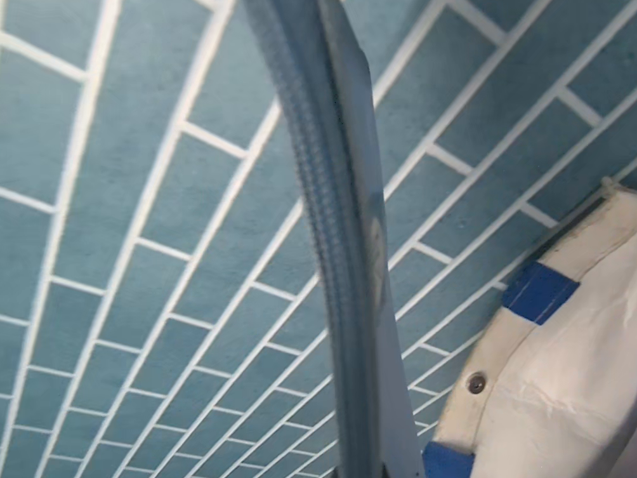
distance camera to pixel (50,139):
9.2 inches.
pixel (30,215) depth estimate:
10.6 inches.
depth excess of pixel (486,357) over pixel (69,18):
3.9 inches.
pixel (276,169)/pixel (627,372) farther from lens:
Pixel (627,372).
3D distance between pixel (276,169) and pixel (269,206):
1.1 inches.
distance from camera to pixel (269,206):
10.6 inches.
